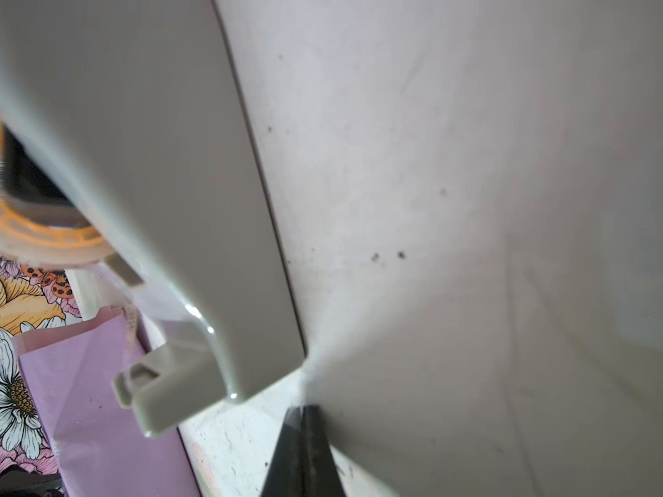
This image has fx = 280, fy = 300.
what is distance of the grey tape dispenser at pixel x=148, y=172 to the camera roughly 2.2 in
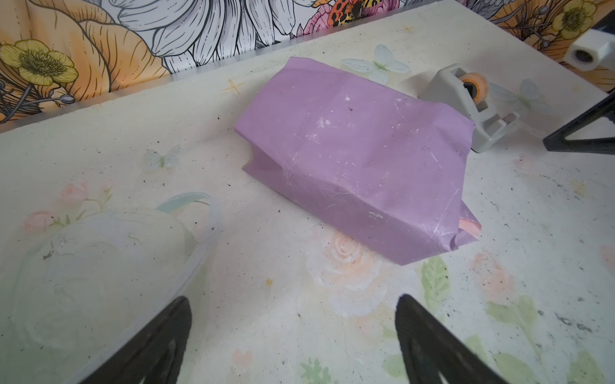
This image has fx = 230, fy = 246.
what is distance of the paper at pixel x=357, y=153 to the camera roughly 8.1 in
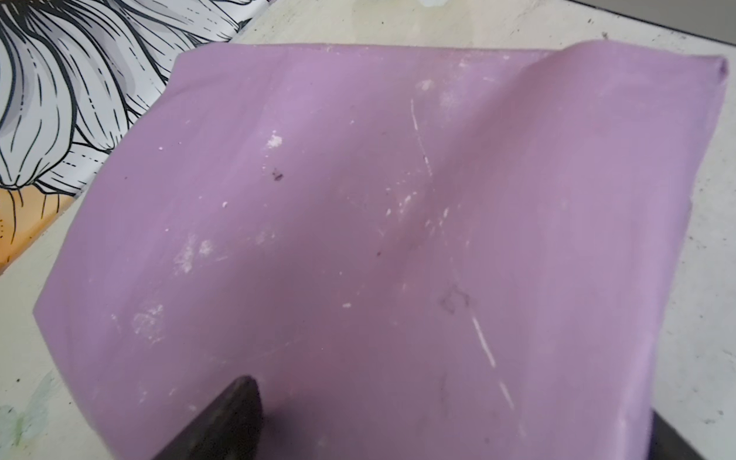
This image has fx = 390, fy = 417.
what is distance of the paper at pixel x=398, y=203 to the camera roughly 4.3 in
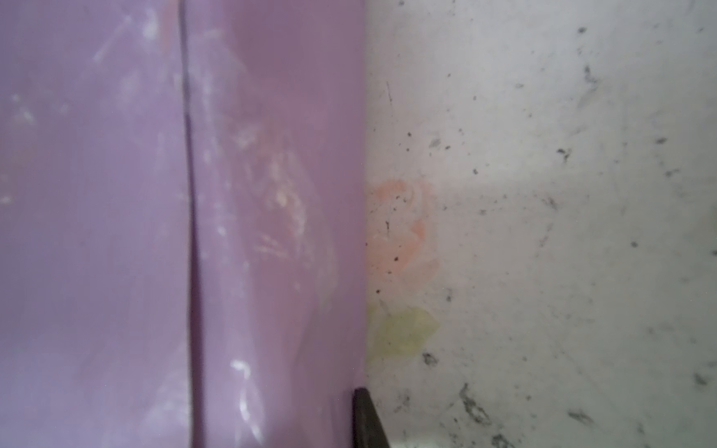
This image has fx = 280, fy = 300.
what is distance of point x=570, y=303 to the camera roughly 3.9 in
